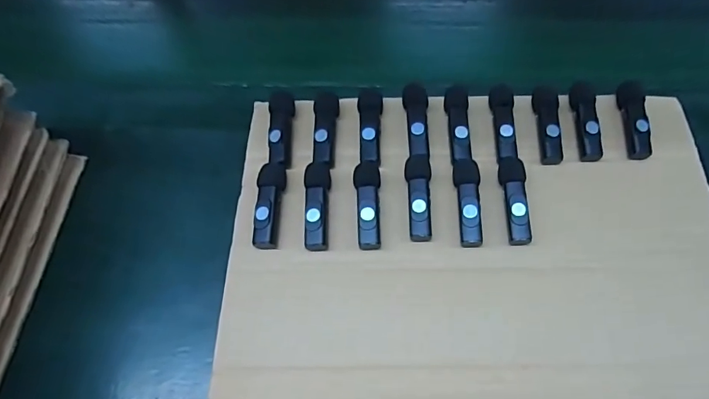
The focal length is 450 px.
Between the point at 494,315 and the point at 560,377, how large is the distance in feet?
0.18

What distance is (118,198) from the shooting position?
1.378 feet

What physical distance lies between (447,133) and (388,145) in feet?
0.15

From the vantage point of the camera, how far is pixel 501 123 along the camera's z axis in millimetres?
336

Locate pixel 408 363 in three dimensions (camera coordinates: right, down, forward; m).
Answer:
(0.036, 0.107, 0.283)

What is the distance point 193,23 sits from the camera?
80.1 cm

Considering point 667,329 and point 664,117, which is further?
point 664,117

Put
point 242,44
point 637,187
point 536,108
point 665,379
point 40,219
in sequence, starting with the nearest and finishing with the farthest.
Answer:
point 665,379
point 637,187
point 536,108
point 40,219
point 242,44

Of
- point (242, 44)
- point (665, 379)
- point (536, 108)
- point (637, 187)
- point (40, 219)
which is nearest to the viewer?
point (665, 379)

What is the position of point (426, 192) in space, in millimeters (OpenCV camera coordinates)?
(53, -4, 316)

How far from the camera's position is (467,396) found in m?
0.27

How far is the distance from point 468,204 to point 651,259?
0.437 feet

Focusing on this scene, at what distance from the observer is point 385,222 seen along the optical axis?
32.4 cm

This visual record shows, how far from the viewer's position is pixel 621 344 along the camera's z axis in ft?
0.87

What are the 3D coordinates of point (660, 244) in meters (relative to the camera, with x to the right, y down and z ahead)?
(0.217, 0.032, 0.289)

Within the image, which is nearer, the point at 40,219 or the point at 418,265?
the point at 418,265

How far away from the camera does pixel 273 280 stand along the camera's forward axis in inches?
12.53

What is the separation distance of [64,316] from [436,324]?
0.29 meters

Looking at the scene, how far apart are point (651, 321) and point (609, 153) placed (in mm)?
129

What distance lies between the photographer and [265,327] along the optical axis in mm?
307

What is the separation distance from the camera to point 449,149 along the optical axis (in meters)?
0.34

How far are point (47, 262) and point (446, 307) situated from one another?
0.33 m

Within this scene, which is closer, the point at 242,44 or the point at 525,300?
the point at 525,300
